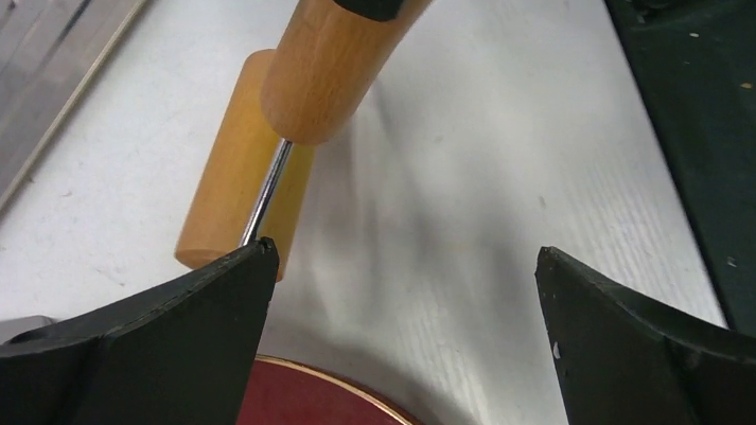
Query: would sliding the gripper to the right take it further from the round red lacquer plate @ (308, 411)? Answer in JSON.
Result: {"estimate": true}
Query: Using the rolling pin @ (304, 81) as the origin, is the round red lacquer plate @ (308, 411) up or down along the image's vertical axis? Answer in JSON.
Result: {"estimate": "down"}
Query: Quick one: left or right to back the gripper off from the rolling pin @ (304, 81)? Answer in JSON.
Result: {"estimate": "right"}
Query: For the round red lacquer plate @ (308, 411) to reach the rolling pin @ (304, 81), which depth direction relative to the camera is needed: farther or closer? Answer in JSON.
Result: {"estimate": "closer"}
